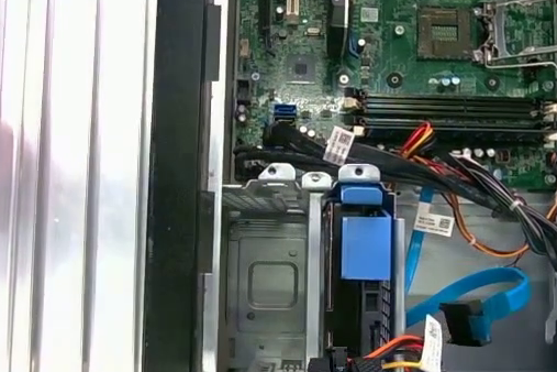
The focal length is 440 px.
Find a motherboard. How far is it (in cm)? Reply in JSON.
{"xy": [364, 35], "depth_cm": 33.3}
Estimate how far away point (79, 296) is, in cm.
33.6
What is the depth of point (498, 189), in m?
0.26
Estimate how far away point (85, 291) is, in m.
0.34
